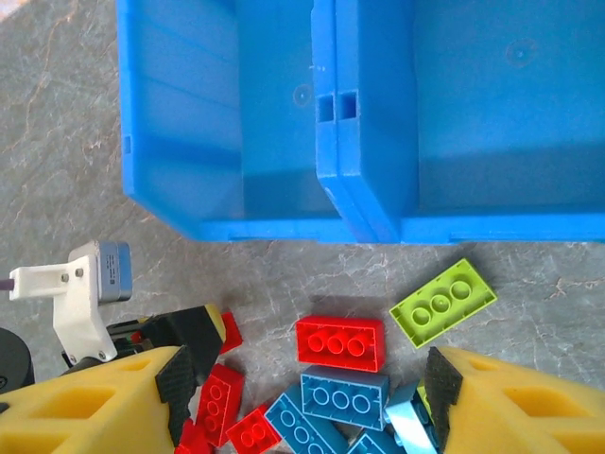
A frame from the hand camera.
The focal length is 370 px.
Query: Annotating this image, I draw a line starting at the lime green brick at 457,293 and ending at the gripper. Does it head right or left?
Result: left
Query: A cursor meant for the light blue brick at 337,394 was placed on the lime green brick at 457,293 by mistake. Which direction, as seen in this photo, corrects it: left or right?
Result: left
